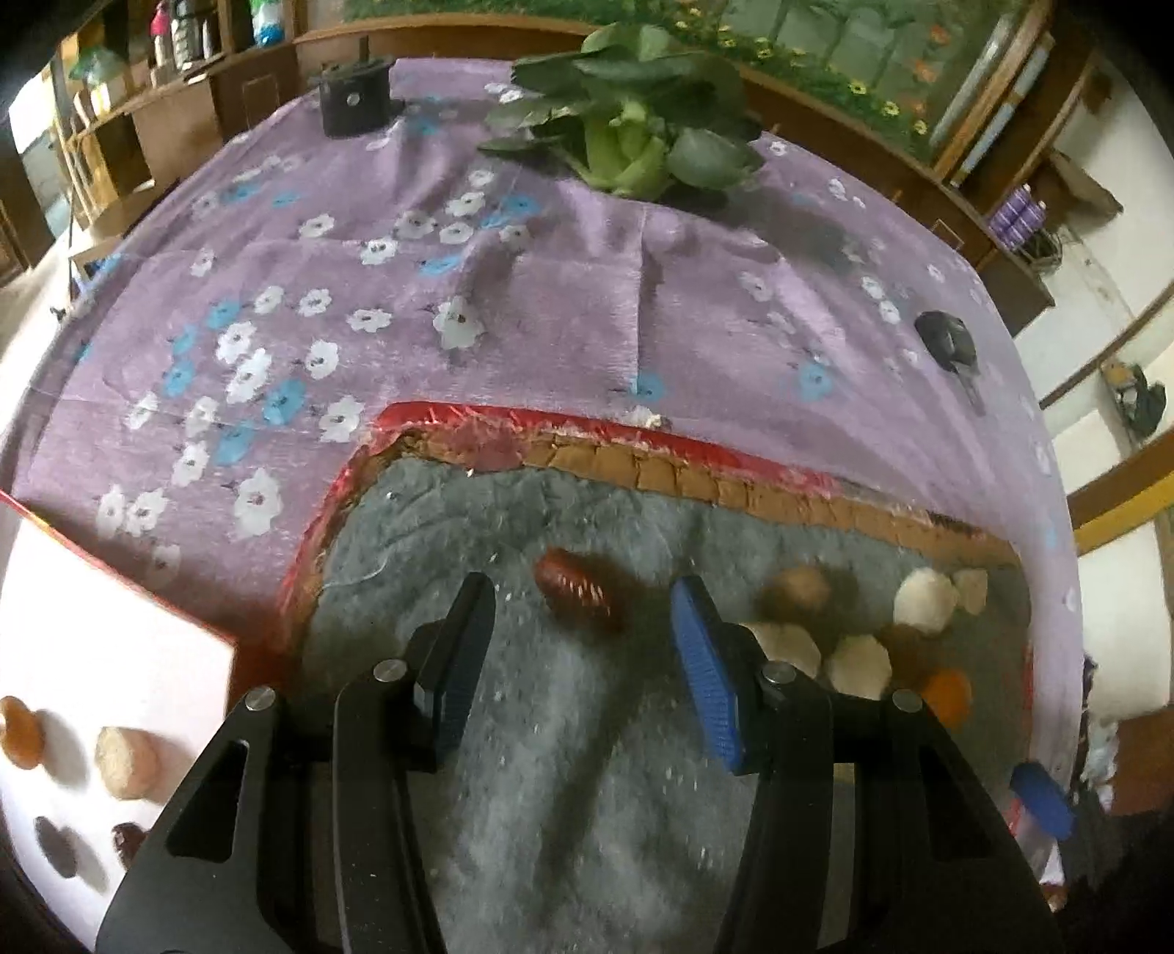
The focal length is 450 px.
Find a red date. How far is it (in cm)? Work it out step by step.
Pixel: (569, 581)
Edges: (550, 548), (599, 629)
Apparent size = √((599 - 550)² + (629 - 548)²) = 95 px
Real size ≈ 3.0 cm
Depth = focal length × real size / apparent size = 450 × 3.0 / 95 = 14.2 cm
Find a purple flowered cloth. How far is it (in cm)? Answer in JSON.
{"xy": [315, 282], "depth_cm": 18.1}
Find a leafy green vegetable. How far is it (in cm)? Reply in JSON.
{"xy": [642, 114], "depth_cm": 19.4}
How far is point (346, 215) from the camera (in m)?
0.204
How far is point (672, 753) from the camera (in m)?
0.127
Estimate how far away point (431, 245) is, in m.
0.202
